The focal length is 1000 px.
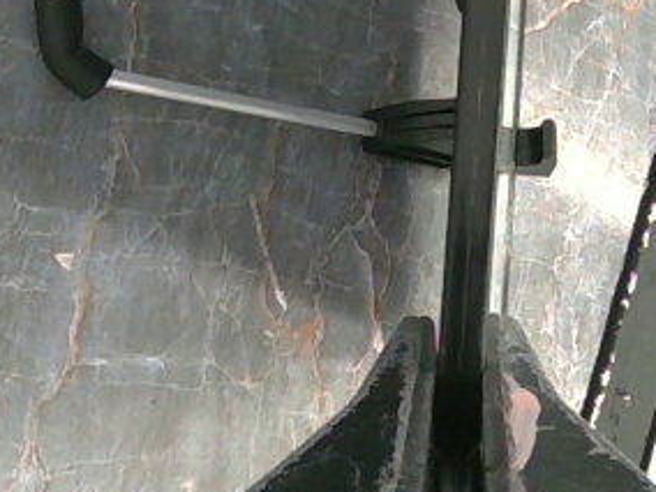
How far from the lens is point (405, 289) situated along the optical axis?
0.325m

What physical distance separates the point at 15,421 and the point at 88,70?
0.086 meters

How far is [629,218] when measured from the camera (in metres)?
0.400

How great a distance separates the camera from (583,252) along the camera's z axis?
381 millimetres

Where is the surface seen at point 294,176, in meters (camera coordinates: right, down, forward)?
(-0.009, -0.020, 0.297)

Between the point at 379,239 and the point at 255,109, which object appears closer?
the point at 255,109

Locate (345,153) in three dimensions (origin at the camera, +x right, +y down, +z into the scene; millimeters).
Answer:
(6, -29, 310)

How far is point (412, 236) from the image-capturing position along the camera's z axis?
0.326 m

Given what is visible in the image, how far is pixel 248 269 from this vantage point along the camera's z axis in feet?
0.944

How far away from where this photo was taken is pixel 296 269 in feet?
0.979

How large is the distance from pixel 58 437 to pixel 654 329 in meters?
0.256

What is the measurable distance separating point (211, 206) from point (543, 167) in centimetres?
11.3

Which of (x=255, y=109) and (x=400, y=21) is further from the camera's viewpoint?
(x=400, y=21)

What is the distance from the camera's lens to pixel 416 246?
1.078 feet

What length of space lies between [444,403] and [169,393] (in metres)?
0.175

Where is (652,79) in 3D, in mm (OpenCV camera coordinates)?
(138, -71, 409)

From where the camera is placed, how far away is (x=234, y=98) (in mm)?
283

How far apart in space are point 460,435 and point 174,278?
184 mm

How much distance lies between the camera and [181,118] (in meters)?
0.275

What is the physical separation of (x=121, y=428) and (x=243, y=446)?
38 millimetres
